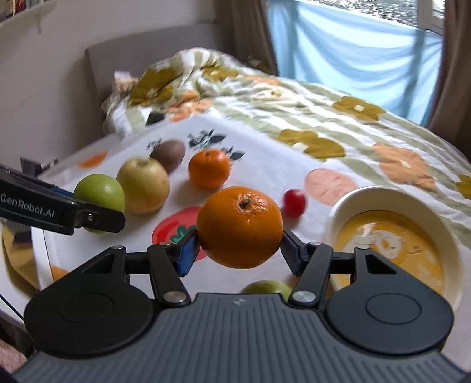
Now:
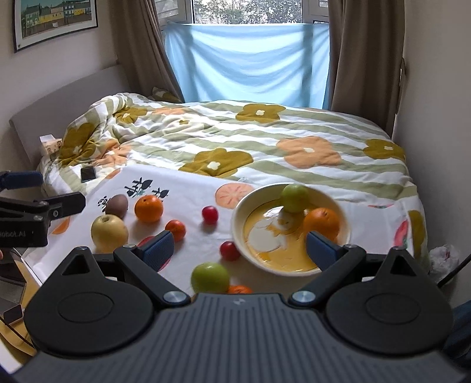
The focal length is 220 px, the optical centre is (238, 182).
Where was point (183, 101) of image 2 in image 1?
[278, 75]
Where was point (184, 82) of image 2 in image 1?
[282, 58]
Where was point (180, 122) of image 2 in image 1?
[272, 93]
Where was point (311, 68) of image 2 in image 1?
[416, 78]
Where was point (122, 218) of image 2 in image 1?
[169, 171]
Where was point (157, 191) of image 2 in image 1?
[229, 150]
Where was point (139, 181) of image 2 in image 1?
[209, 133]
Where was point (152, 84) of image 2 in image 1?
[248, 51]
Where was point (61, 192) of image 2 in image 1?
[120, 130]
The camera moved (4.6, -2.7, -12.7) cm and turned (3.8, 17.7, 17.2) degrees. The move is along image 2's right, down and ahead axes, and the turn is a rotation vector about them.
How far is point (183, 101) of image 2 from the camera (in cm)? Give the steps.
Match in image 1: (278, 75)
Lens distortion: too large to triangulate
Estimated depth ~ 179.8 cm
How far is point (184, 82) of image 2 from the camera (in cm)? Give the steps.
Match in image 1: (282, 58)
Lens distortion: too large to triangulate
Estimated depth ~ 171.7 cm
